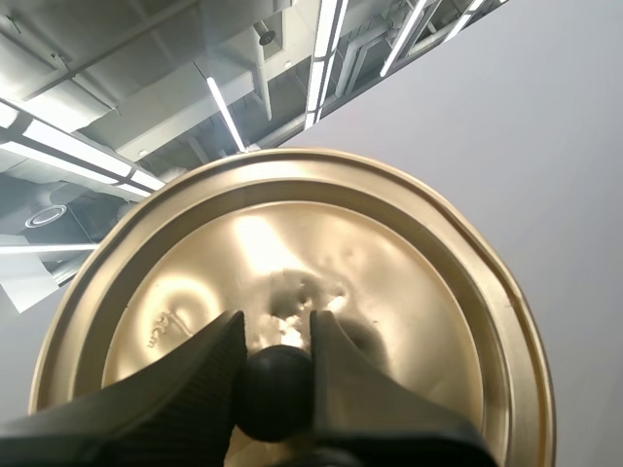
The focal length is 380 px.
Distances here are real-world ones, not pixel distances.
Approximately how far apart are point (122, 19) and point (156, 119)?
0.775 metres

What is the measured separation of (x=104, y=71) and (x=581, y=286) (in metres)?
2.143

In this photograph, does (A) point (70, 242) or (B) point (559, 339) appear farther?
(A) point (70, 242)

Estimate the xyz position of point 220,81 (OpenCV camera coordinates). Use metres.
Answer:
(-0.628, -0.971, 2.417)

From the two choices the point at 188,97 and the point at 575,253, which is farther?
the point at 188,97

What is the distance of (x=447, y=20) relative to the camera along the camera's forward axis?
3.366 m

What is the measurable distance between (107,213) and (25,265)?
22.15 inches

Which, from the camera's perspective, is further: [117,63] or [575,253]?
[117,63]

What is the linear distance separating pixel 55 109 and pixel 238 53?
1.031 m

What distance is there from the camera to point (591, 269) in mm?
463

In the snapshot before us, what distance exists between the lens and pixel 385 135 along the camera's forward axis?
1.431 feet

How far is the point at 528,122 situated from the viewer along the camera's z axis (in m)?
0.444

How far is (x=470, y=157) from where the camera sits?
1.438 ft

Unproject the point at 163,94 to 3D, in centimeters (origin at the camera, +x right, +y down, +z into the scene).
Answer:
(-92.4, -82.0, 223.7)

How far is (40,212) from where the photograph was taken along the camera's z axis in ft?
7.283

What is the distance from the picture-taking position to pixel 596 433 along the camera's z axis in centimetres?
46.0

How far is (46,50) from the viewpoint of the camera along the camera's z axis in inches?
63.49

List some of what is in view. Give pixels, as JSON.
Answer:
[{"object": "lid", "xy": [389, 282]}]
